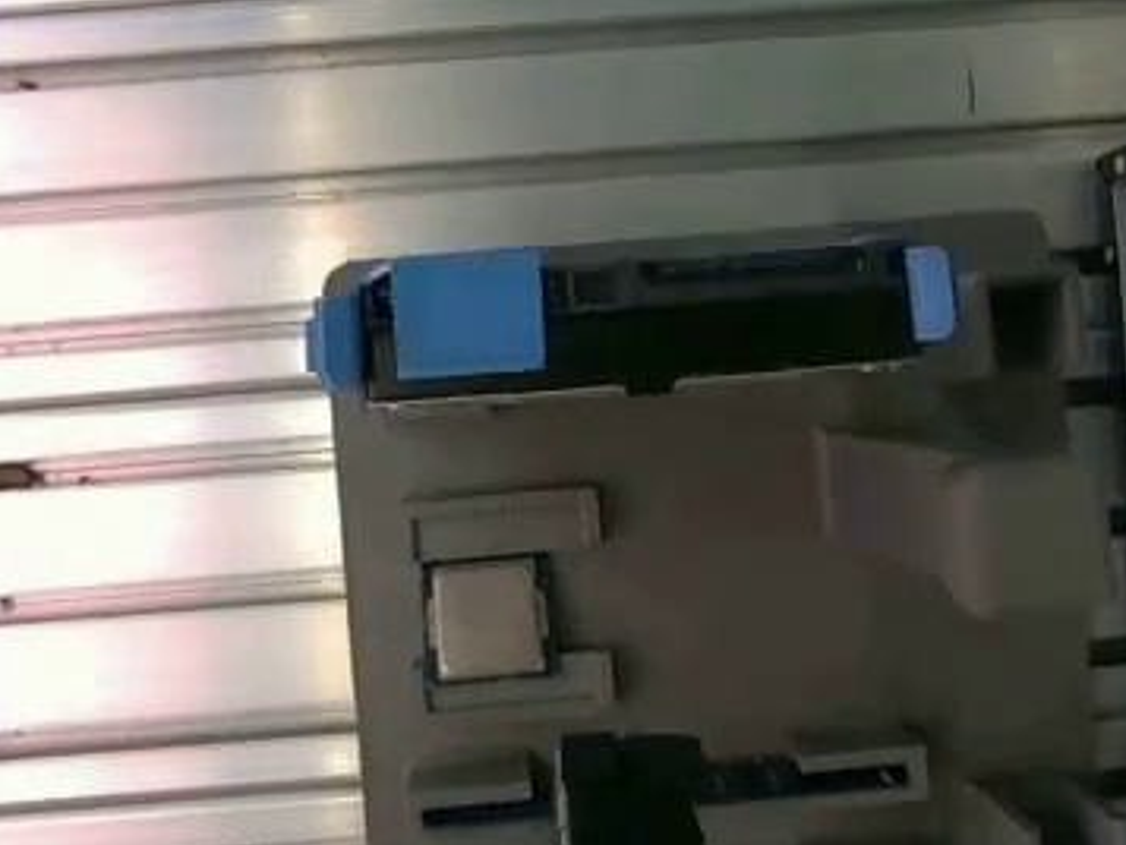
**Which is nearest the camera out of the small chip and the disk?
A: the small chip
B: the disk**
B

**If you measured straight from the small chip seen at (490, 622) to the holder seen at (739, 550) with a ruler, what would you get?
A: 3.0 in
B: 5.4 in**
A

**Find the true width of the small chip.
A: 0.4 in
B: 0.7 in
C: 1.3 in**
C

**Estimate depth: the holder.
A: 8.5 in
B: 24.8 in
C: 14.5 in**
C

